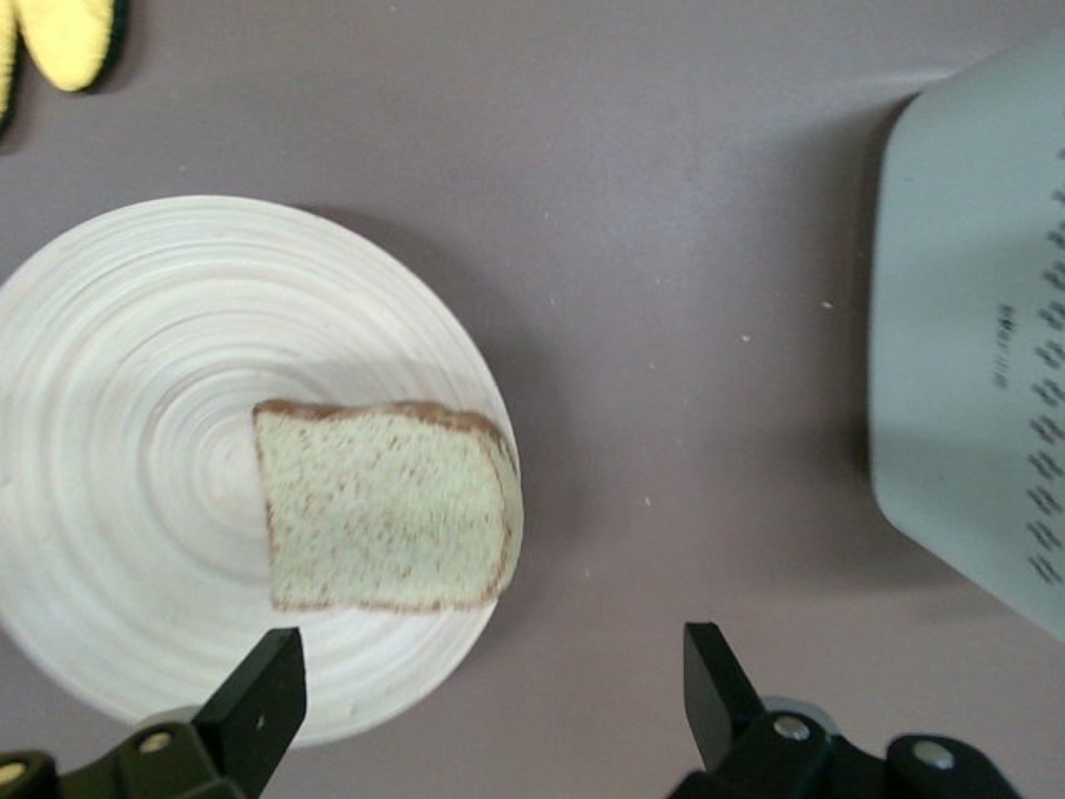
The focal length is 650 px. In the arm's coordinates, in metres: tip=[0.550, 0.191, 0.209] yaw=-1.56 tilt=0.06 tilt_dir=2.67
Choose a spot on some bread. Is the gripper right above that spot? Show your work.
Bread: pixel (393, 500)
Going straight down, the gripper lands at: (521, 460)
Gap right in the picture ≈ -0.068 m
Gap up in the picture ≈ -0.019 m
Picture right, in the arm's axes = (cos(yaw), sin(yaw)) = (cos(-1.56), sin(-1.56)) = (0.011, -1.000)
Picture up, in the arm's axes = (-sin(yaw), cos(yaw)) = (1.000, 0.011)
Move = gap right · picture right + gap up · picture up = -0.068 · (0.011, -1.000) + (-0.019) · (1.000, 0.011) = (-0.020, 0.068) m
Target = tip + move = (0.550, 0.191) + (-0.020, 0.068) = (0.530, 0.259) m
Length of the move = √((-0.020)² + 0.068²) = 0.071 m
Lined up (within 0.02 m)? 0.071 ≥ 0.02, so no
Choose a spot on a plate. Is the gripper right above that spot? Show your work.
Plate: pixel (175, 312)
Going straight down, the gripper lands at: (521, 460)
Gap right in the picture ≈ -0.187 m
Gap up in the picture ≈ 0.079 m
Picture right, in the arm's axes = (cos(yaw), sin(yaw)) = (cos(-1.56), sin(-1.56)) = (0.011, -1.000)
Picture up, in the arm's axes = (-sin(yaw), cos(yaw)) = (1.000, 0.011)
Move = gap right · picture right + gap up · picture up = -0.187 · (0.011, -1.000) + 0.079 · (1.000, 0.011) = (0.077, 0.188) m
Target = tip + move = (0.550, 0.191) + (0.077, 0.188) = (0.627, 0.379) m
Length of the move = √(0.077² + 0.188²) = 0.203 m
Lined up (within 0.02 m)? 0.203 ≥ 0.02, so no
